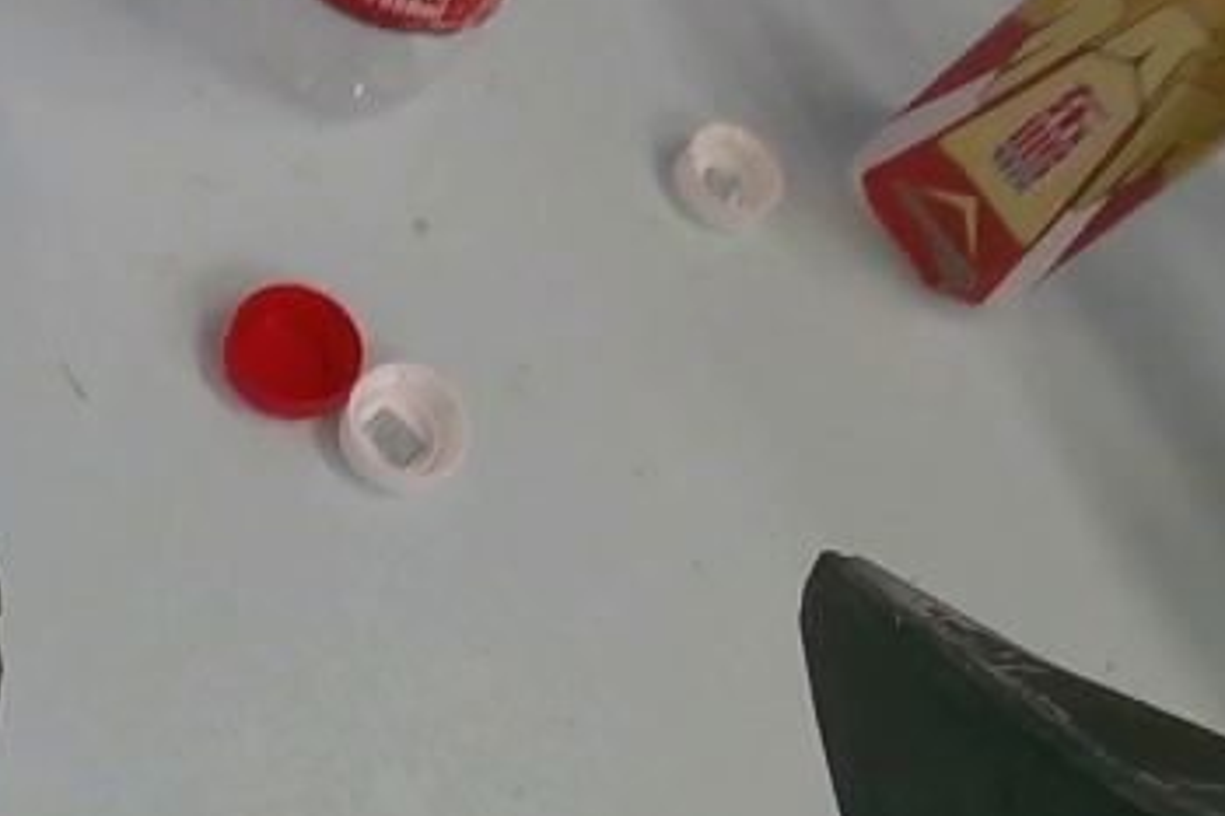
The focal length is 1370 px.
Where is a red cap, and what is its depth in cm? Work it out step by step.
Location: (292, 341)
Endpoints: (225, 353), (362, 353)
Size in pixels = 362 - 225 = 137 px
Real size ≈ 3.3 cm
Depth = focal length · real size / size in pixels = 1370 · 3.3 / 137 = 33.0 cm
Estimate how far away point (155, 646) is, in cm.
29.2
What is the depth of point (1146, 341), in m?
0.457
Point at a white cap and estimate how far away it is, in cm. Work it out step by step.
Location: (400, 418)
Endpoints: (341, 429), (470, 429)
Size in pixels = 470 - 341 = 129 px
Real size ≈ 3.2 cm
Depth = focal length · real size / size in pixels = 1370 · 3.2 / 129 = 34.0 cm
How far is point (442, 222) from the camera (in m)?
0.367
